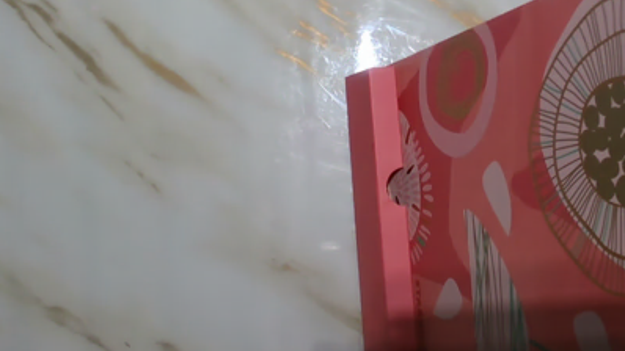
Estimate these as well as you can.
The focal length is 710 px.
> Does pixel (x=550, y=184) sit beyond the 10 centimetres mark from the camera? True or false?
True.
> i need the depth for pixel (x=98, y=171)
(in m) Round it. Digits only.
0.44
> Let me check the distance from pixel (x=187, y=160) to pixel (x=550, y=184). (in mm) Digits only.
234
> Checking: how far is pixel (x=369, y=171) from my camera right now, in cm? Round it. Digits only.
41
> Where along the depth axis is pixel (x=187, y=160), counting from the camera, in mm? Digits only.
437
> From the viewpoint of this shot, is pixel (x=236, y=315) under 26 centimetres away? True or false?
False.
